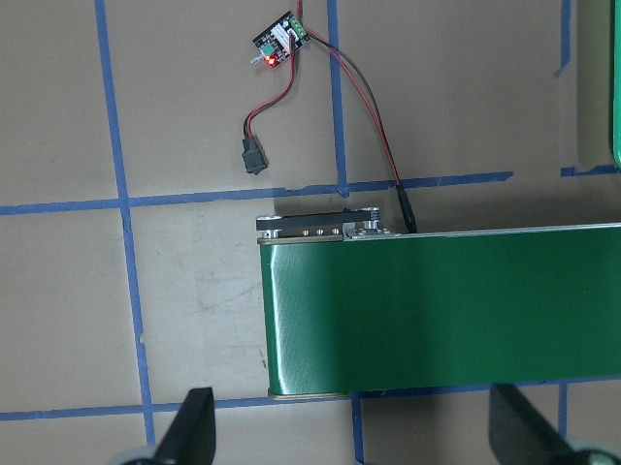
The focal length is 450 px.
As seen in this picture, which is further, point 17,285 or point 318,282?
point 17,285

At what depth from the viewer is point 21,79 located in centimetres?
47.3

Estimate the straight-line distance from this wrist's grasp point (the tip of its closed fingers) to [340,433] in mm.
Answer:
406

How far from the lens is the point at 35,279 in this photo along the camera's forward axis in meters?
0.500

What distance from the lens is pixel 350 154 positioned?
486mm

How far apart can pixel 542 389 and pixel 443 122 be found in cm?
32.8

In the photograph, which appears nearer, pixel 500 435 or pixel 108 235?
pixel 500 435

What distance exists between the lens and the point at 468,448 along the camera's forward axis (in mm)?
528

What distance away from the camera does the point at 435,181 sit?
0.491 m

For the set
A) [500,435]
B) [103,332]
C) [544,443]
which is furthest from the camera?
[103,332]

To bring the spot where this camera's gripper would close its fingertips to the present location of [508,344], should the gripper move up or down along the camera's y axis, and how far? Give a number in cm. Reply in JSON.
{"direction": "down", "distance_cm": 5.0}

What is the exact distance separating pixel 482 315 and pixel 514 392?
0.316 m

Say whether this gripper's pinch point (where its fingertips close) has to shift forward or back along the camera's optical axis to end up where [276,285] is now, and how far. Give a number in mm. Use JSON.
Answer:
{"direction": "forward", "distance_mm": 267}

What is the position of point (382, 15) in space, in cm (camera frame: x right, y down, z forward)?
(7.3, -22.8, 46.8)

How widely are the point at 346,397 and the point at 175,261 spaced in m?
0.251

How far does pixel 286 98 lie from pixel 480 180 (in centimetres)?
22.8

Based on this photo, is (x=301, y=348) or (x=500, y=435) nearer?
(x=500, y=435)

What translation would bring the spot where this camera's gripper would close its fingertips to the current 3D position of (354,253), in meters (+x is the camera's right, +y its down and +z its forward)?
(0.027, -0.039, 0.264)

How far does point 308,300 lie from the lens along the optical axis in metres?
0.429

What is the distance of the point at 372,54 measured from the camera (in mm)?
473

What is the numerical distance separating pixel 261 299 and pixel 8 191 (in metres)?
0.299

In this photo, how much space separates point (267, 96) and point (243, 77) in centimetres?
3.2

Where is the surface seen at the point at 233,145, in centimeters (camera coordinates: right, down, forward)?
(-8.6, -9.5, 48.4)

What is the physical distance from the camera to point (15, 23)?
0.466 meters

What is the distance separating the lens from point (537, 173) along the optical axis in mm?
490

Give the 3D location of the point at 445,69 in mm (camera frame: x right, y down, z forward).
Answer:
(140, -175, 476)

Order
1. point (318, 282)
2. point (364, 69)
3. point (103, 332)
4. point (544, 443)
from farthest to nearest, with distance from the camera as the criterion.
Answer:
point (103, 332) → point (364, 69) → point (318, 282) → point (544, 443)
